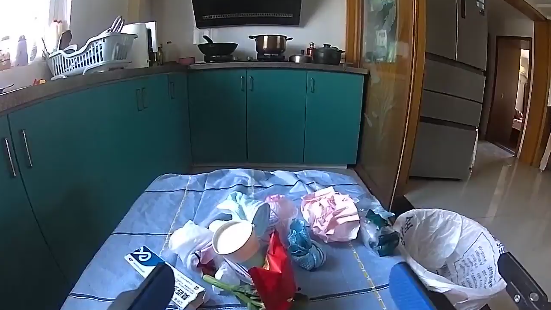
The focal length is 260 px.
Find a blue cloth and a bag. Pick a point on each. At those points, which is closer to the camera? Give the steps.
Blue cloth: at (304, 250), depth ≈ 35.0 cm
Bag: at (449, 250), depth ≈ 52.4 cm
Compare the depths: 35.0 < 52.4
Answer: blue cloth
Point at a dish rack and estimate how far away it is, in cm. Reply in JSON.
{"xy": [105, 51], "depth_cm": 75.3}
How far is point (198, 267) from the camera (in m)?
0.317
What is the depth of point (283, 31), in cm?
193.8
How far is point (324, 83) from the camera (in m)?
1.693
